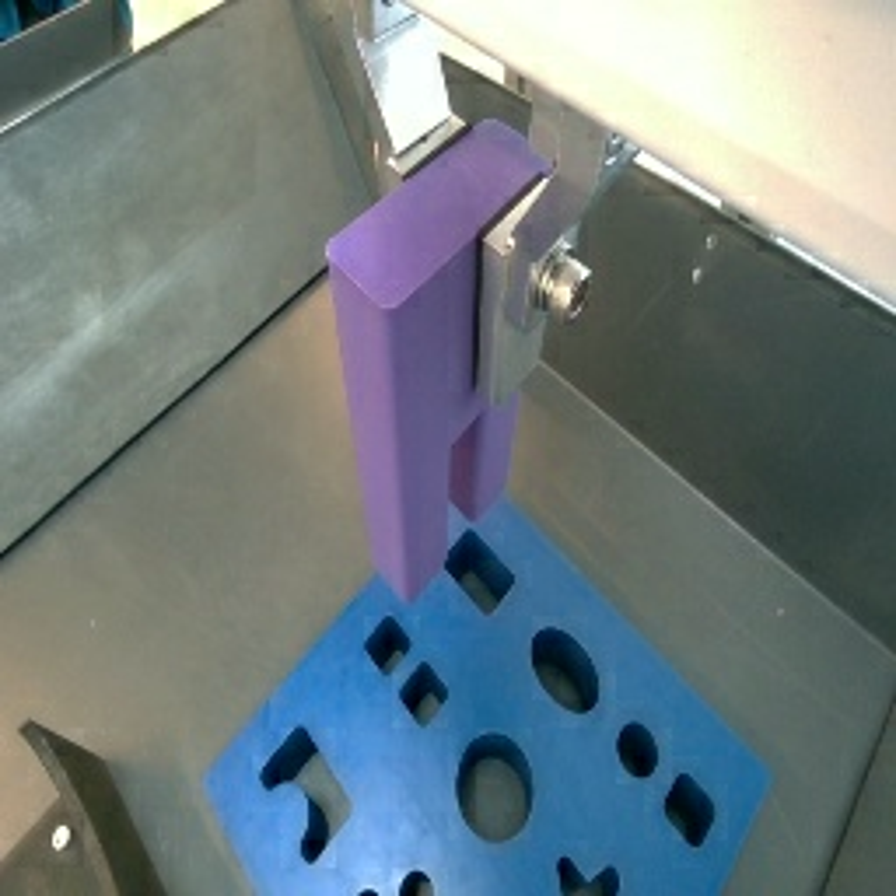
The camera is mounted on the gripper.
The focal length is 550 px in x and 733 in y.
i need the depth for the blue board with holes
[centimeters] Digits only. 31.5
